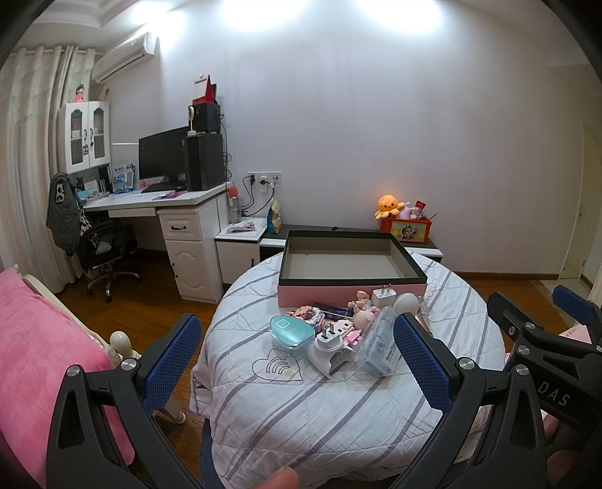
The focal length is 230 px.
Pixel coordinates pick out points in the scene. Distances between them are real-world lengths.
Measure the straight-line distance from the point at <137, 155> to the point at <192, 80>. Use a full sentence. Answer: As the crow flies, the point at <137, 155> to the point at <192, 80> is 3 feet.
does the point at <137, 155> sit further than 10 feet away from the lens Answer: no
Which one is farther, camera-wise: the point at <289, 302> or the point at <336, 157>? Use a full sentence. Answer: From the camera's viewpoint, the farther of the point at <289, 302> and the point at <336, 157> is the point at <336, 157>.
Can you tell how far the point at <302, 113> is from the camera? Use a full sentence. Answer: From the lens, the point at <302, 113> is about 5 feet away.
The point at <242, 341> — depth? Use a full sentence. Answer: The z-distance from the camera to the point at <242, 341> is 1 foot.
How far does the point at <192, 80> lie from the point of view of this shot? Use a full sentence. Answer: The z-distance from the camera to the point at <192, 80> is 4 feet.
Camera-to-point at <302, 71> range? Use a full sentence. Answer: From where the picture was taken, the point at <302, 71> is about 4 feet away.
